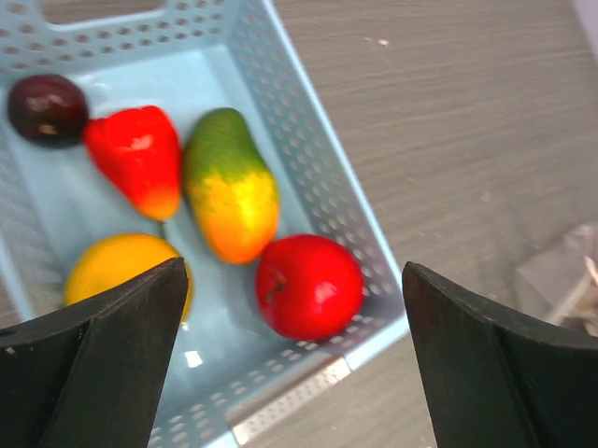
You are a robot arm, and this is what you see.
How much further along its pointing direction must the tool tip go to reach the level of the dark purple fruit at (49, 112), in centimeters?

12.6 cm

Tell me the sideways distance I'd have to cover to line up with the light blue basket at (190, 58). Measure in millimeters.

95 mm left

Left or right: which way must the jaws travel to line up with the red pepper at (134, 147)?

Left

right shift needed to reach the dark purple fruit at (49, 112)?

No

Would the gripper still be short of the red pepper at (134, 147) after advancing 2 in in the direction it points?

Yes

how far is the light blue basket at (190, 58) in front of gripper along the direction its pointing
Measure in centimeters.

23.5 cm

